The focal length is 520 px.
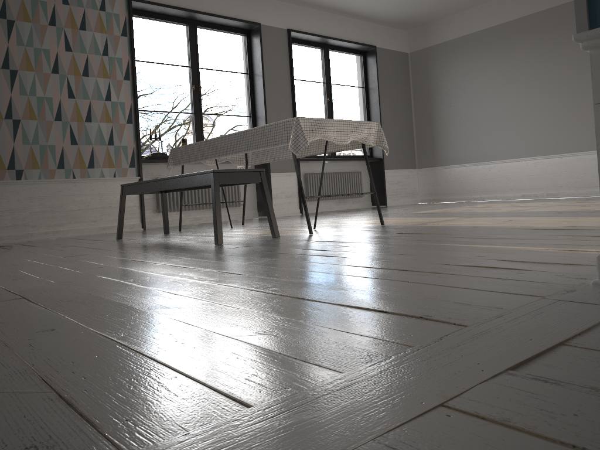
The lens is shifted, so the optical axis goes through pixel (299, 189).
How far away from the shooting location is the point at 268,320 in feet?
3.60

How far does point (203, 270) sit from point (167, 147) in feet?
127

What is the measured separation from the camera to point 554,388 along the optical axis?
639 mm

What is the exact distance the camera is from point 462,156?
27.3 ft

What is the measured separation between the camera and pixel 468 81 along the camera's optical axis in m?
8.17

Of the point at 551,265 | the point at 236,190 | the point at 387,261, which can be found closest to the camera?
the point at 551,265

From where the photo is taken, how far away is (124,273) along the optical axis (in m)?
2.06

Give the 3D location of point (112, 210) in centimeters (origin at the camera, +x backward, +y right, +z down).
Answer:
(-561, -203, 22)

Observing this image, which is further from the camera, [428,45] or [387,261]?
[428,45]

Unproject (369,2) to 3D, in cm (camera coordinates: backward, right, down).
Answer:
(-751, 101, -272)

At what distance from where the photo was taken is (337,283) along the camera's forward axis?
1496 millimetres

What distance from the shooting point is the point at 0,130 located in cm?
498

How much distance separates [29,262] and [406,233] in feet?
6.95

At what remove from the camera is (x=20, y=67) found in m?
5.12

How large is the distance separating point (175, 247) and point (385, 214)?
9.68 feet

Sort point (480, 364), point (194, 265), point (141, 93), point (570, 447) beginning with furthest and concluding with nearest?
1. point (141, 93)
2. point (194, 265)
3. point (480, 364)
4. point (570, 447)

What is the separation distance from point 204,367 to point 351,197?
7477mm

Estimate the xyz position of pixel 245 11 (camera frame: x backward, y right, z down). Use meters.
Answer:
(-6.88, -0.72, -2.36)

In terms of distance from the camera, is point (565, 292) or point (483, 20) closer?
point (565, 292)

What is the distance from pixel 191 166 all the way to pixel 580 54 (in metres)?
5.31

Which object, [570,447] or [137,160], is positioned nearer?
[570,447]

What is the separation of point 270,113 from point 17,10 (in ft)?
10.4

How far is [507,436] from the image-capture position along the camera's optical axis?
53 centimetres
